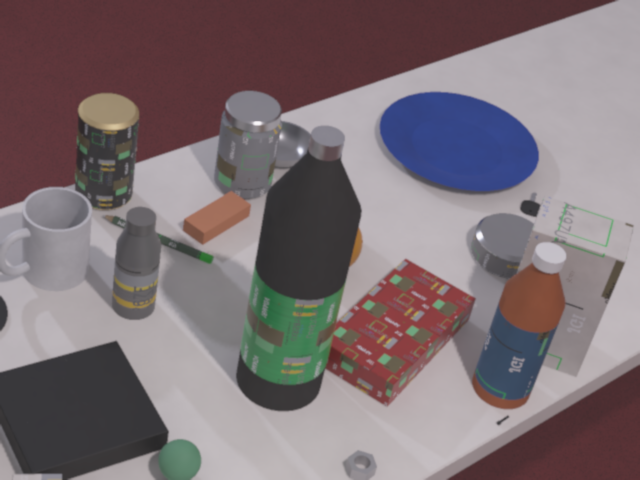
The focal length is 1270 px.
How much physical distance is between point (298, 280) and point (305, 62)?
5.765 feet

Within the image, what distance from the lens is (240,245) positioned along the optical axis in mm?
1448

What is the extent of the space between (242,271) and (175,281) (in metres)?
0.078

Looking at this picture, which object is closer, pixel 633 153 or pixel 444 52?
pixel 633 153

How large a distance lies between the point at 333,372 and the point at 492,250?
0.264m

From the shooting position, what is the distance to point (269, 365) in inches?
48.49

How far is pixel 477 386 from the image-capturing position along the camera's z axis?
1.327 meters

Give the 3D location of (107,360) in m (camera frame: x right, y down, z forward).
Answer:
(-0.208, 0.118, 1.250)

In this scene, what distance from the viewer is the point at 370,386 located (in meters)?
1.296

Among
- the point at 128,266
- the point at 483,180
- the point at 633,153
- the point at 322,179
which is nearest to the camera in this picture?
the point at 322,179

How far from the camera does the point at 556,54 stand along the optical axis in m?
1.879

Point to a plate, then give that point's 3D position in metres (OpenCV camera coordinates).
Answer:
(459, 141), at (0.182, -0.129, 1.664)

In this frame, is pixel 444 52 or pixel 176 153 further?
pixel 444 52

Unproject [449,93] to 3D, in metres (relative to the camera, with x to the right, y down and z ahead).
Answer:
(0.175, -0.198, 1.724)

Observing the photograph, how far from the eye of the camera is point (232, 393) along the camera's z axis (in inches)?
50.33

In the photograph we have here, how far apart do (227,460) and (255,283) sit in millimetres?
172

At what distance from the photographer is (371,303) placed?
1.359 meters

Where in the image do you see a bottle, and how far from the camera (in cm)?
[136,266], 128.3 cm

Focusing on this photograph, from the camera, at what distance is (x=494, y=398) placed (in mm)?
1315
